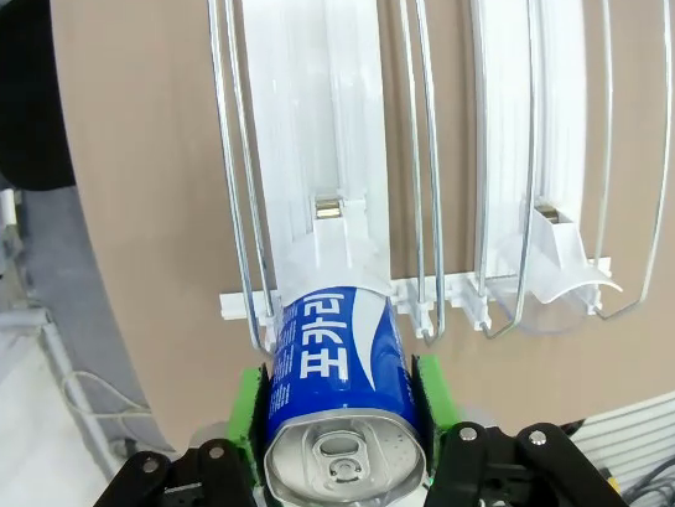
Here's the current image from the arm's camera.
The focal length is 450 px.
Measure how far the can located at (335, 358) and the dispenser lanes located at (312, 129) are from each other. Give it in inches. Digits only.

5.2

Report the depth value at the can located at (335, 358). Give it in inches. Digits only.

4.9

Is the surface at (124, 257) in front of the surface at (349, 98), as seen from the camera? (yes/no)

no

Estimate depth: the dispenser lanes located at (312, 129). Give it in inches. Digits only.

8.6

